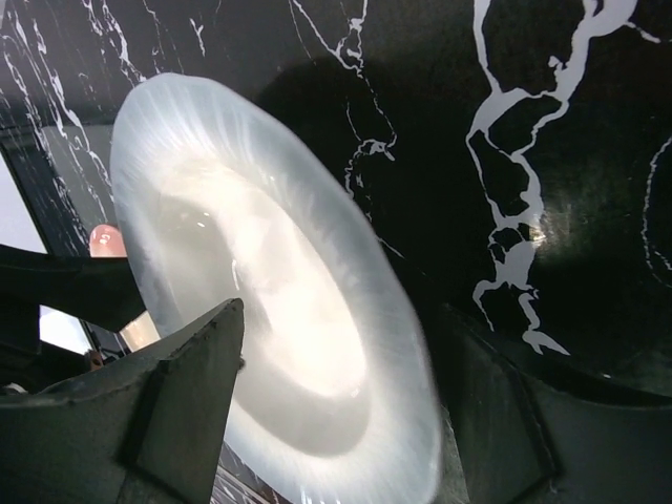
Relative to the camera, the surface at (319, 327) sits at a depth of 0.19 m.
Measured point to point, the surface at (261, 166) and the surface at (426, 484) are 0.13 m apart.
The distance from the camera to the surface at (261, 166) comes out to 0.15 m.
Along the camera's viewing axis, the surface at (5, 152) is 0.49 m out.
